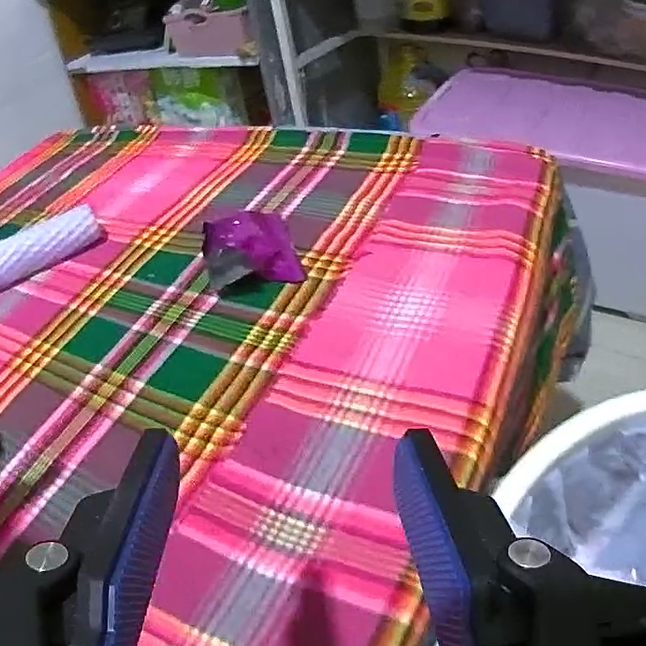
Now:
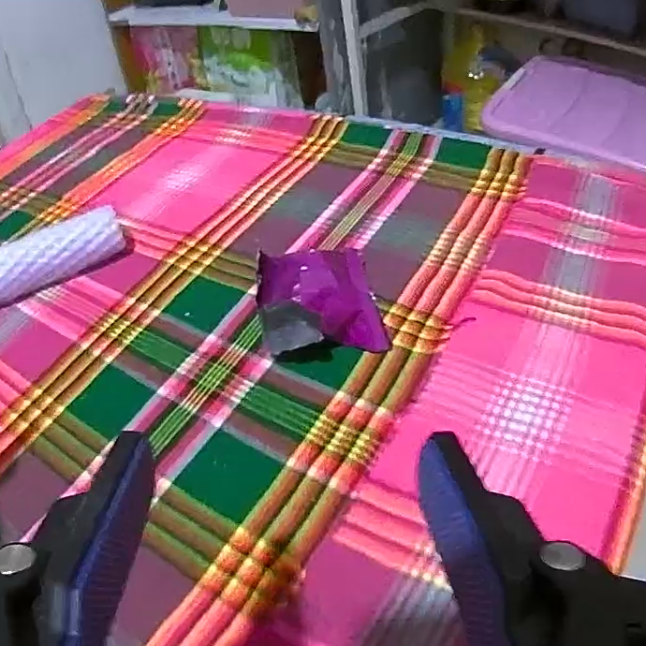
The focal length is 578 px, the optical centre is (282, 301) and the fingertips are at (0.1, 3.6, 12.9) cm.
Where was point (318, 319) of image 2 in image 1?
[247, 258]
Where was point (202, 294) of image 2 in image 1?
[163, 261]
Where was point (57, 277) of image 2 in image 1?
[47, 263]
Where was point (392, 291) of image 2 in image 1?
[308, 243]
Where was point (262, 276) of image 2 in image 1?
[205, 237]
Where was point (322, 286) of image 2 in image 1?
[250, 234]
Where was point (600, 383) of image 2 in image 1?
[472, 285]
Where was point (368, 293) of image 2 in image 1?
[288, 243]
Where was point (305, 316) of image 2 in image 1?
[240, 261]
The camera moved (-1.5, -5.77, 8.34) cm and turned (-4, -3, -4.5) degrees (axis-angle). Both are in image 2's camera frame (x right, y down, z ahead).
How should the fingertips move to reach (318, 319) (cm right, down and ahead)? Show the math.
In image 1: (247, 258)
Lens distortion: small
Without the rotation = (247, 258) rotated by (4, 3, 4.5) degrees = (282, 216)
Shift in y = 216 − 319 = -103 px
Pixels from centre = 216 − 301 = -85 px
Depth = (focal length × move down − pixels from centre × move ahead) / shift = (578 × (-5.77) − (-85) × 8.34) / (-103) = (-3335.06 − (-708.9)) / (-103) = -2626.16 / (-103) = 25.5 cm
Right of the camera = (x − centre x) × depth / focal length = (318 − 282) × 25.5 / 578 = 1.6 cm
Down from the camera = (y − centre y) × depth / focal length = (319 − 301) × 25.5 / 578 = 0.8 cm
From the fingertips = (right, down, depth) − fingertips = (1.6, 0.8, 25.5) − (0.1, 3.6, 12.9) = (1.5, -2.8, 12.6) cm
Between the fingers? no
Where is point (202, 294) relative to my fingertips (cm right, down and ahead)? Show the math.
In image 1: (163, 261)
Lens distortion: small
Without the rotation = (163, 261) rotated by (4, 3, 4.5) degrees = (198, 213)
Shift in y = 213 − 294 = -81 px
Pixels from centre = 213 − 301 = -88 px
Depth = (focal length × move down − pixels from centre × move ahead) / shift = (578 × (-5.77) − (-88) × 8.34) / (-81) = (-3335.06 − (-733.92)) / (-81) = -2601.14 / (-81) = 32.1 cm
Right of the camera = (x − centre x) × depth / focal length = (202 − 282) × 32.1 / 578 = -4.4 cm
Down from the camera = (y − centre y) × depth / focal length = (294 − 301) × 32.1 / 578 = -0.4 cm
From the fingertips = (right, down, depth) − fingertips = (-4.4, -0.4, 32.1) − (0.1, 3.6, 12.9) = (-4.5, -4.0, 19.2) cm
Between the fingers? no
